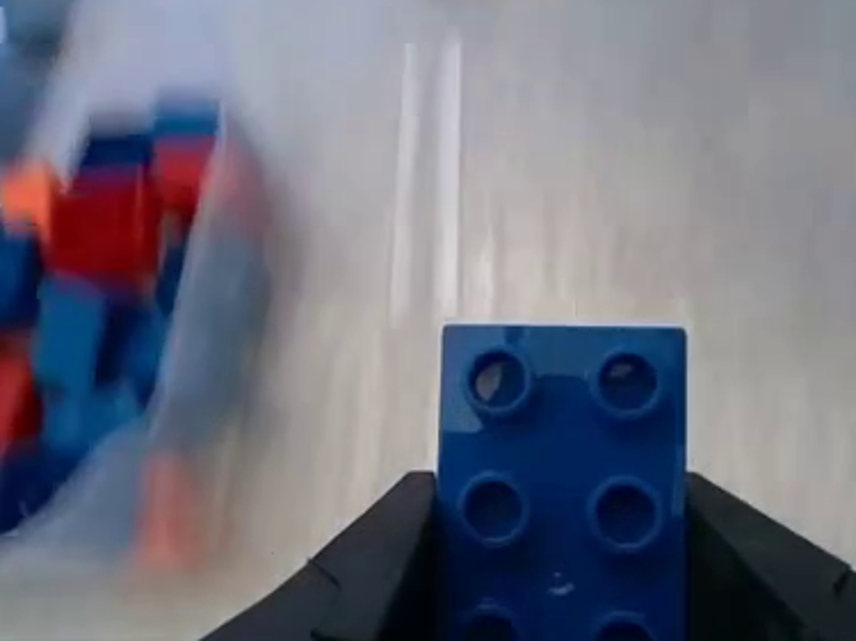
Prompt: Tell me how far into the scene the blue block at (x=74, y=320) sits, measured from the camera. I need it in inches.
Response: 9.1 in.

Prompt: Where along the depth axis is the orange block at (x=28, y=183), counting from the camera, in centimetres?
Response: 27.3 cm.

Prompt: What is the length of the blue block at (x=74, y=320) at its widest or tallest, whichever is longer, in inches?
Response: 1.3 in.

